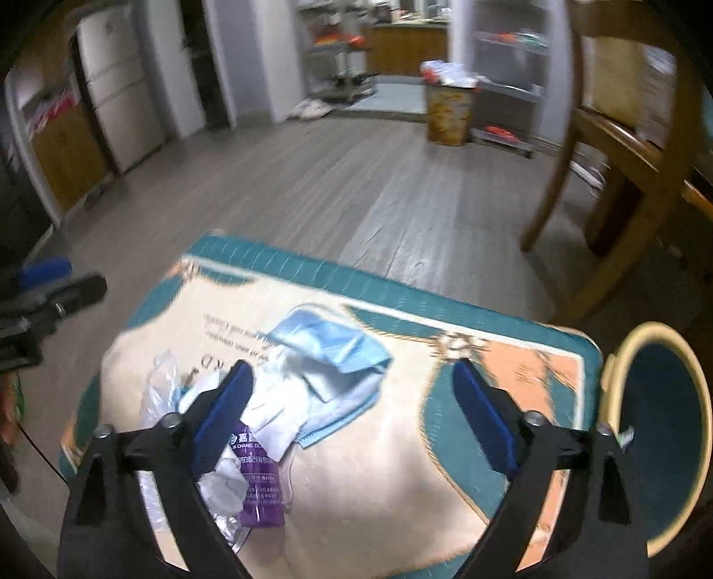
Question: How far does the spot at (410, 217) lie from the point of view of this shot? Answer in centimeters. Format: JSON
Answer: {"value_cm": 72.3}

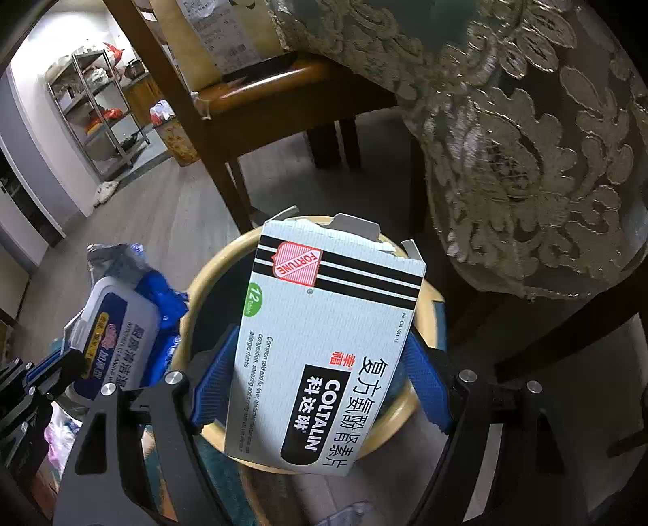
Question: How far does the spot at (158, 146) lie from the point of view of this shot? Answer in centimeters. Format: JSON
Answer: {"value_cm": 163.3}

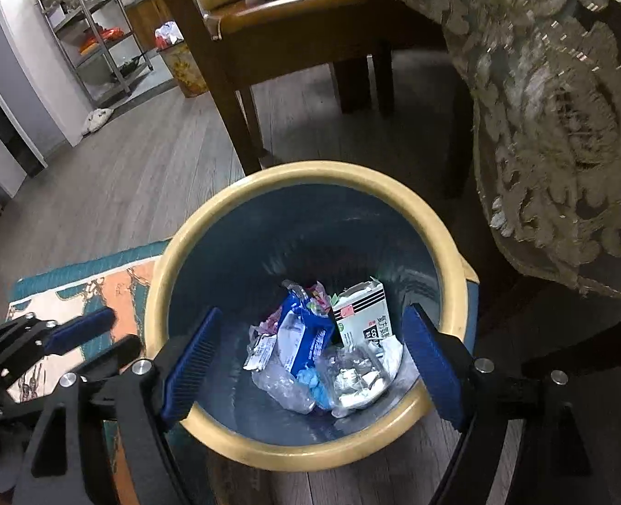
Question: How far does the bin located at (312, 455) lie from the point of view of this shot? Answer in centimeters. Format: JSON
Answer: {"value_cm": 14.2}

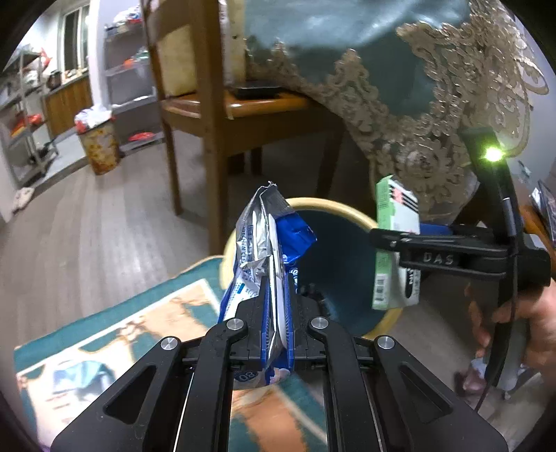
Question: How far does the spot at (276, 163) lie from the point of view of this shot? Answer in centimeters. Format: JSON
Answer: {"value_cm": 99.2}

